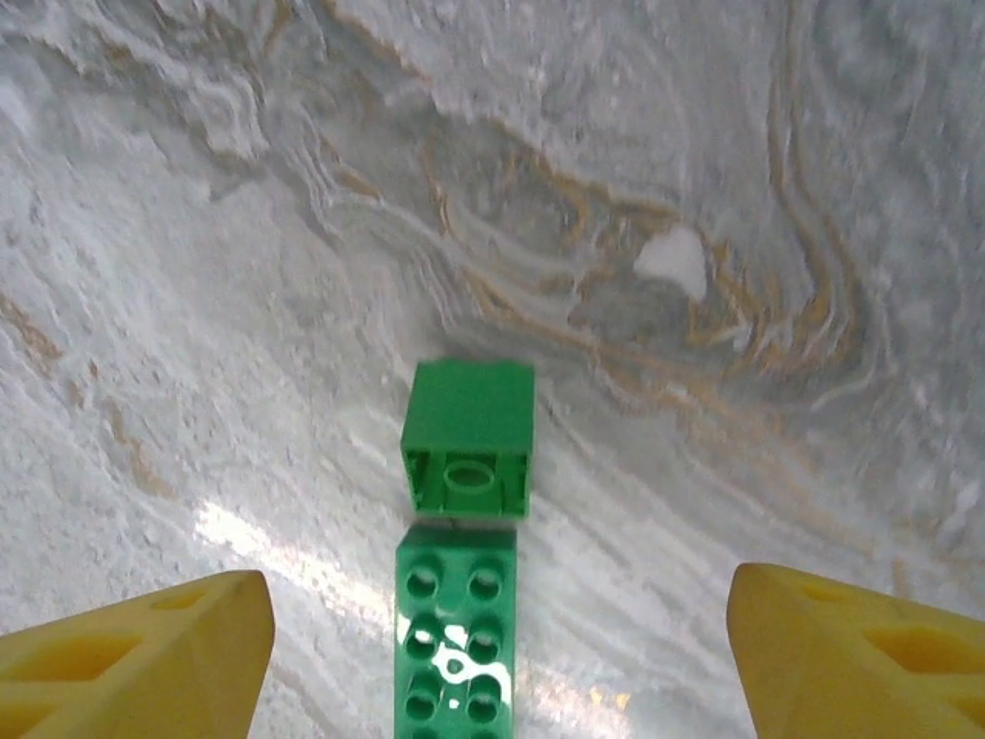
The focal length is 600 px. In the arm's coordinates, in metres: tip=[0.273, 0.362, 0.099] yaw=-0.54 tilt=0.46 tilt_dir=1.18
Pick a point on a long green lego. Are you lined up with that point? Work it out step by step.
Long green lego: pixel (459, 641)
Spot straight below the gripper: (518, 507)
Error right in the picture ≈ -0.016 m
Error up in the picture ≈ -0.034 m
Picture right, in the arm's axes = (cos(yaw), sin(yaw)) = (cos(-0.54), sin(-0.54)) = (0.858, -0.514)
Picture up, in the arm's axes = (-sin(yaw), cos(yaw)) = (0.514, 0.858)
Move = error right × picture right + error up × picture up = -0.016 × (0.858, -0.514) + (-0.034) × (0.514, 0.858) = (-0.031, -0.021) m
New position = tip + move = (0.273, 0.362) + (-0.031, -0.021) = (0.242, 0.341) m
Length of the move = √((-0.031)² + (-0.021)²) = 0.037 m
Lined up (within 0.02 m)? 0.037 ≥ 0.02, so no
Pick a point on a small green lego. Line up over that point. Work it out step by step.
Small green lego: pixel (468, 439)
Spot straight below the gripper: (518, 507)
Error right in the picture ≈ -0.010 m
Error up in the picture ≈ 0.019 m
Picture right, in the arm's axes = (cos(yaw), sin(yaw)) = (cos(-0.54), sin(-0.54)) = (0.858, -0.514)
Picture up, in the arm's axes = (-sin(yaw), cos(yaw)) = (0.514, 0.858)
Move = error right × picture right + error up × picture up = -0.010 × (0.858, -0.514) + 0.019 × (0.514, 0.858) = (0.001, 0.021) m
New position = tip + move = (0.273, 0.362) + (0.001, 0.021) = (0.274, 0.383) m
Length of the move = √(0.001² + 0.021²) = 0.021 m
Lined up to begin with (within 0.02 m)? 0.021 ≥ 0.02, so no
